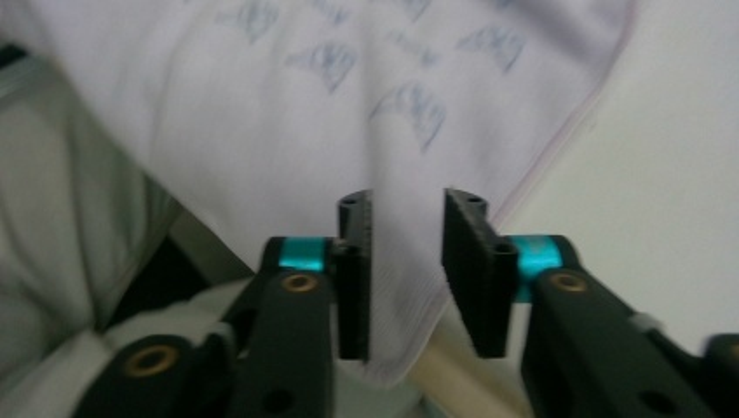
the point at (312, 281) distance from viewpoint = 6.8 centimeters
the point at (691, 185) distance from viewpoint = 13.8 centimeters
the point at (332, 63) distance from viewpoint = 16.0 centimeters
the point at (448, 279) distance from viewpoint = 9.2 centimeters
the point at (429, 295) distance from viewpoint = 9.4 centimeters
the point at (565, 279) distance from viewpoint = 6.9 centimeters
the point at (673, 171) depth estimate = 14.1 centimeters
